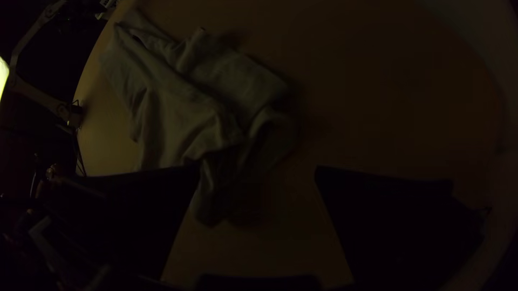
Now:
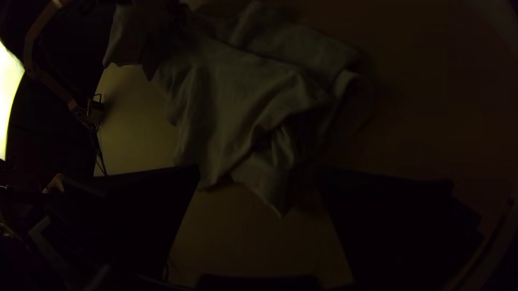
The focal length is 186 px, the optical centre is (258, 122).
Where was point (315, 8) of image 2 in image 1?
[257, 33]
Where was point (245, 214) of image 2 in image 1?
[190, 221]
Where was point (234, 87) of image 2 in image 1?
[175, 116]
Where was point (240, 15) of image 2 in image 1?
[187, 41]
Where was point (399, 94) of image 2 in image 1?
[325, 129]
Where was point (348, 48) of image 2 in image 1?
[276, 82]
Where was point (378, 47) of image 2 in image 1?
[312, 78]
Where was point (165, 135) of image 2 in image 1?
[130, 147]
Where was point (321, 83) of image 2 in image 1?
[242, 120]
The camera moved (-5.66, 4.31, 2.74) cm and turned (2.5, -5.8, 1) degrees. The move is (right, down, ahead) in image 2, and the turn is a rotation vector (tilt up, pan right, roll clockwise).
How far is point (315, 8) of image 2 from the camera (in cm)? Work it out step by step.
In image 1: (257, 33)
Lens distortion: too large to triangulate
Depth: about 20.7 cm
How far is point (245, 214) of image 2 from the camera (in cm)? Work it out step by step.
In image 1: (190, 221)
Lens distortion: too large to triangulate
Depth: about 20.2 cm
